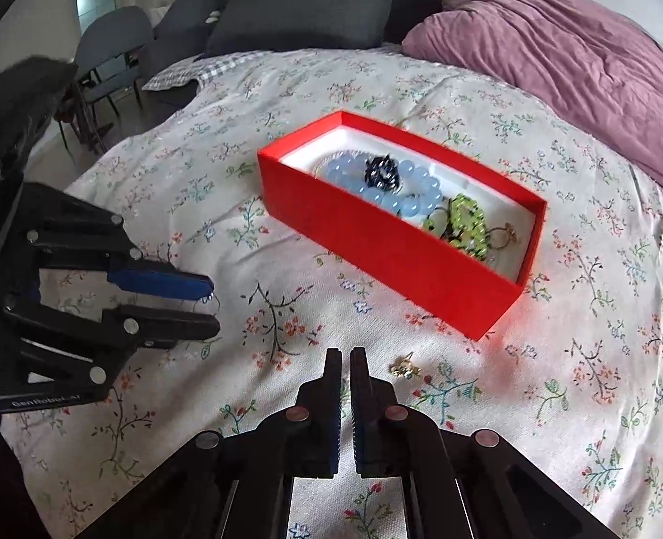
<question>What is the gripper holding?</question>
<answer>The gripper isn't holding anything.</answer>
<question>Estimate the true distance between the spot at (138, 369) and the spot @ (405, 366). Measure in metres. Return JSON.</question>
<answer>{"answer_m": 0.156}</answer>
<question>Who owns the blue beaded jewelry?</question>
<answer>Can't tell from the photo.</answer>
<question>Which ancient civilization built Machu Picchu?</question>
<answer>Machu Picchu was built by the Inca in the 15th century.</answer>
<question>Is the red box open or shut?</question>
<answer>It's open.</answer>
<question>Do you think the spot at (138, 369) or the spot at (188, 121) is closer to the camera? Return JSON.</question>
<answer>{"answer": "spot at (138, 369)"}</answer>
